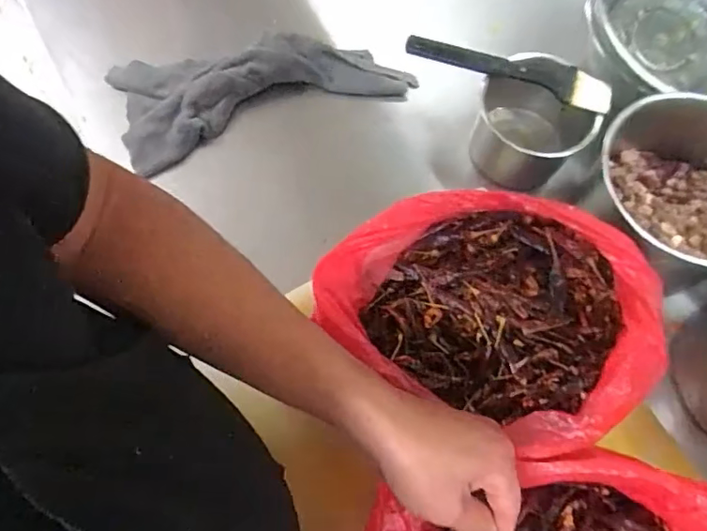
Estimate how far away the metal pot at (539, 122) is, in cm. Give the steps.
Opposite edges: (469, 156), (573, 65)
Actual size ≈ 14.9 cm
Size in pixels = √((573 − 469)² + (156 − 65)²) = 138 px
Focal length ≈ 540 px
Depth = focal length × actual size ÷ size in pixels = 540 × 14.9 ÷ 138 = 58.3 cm
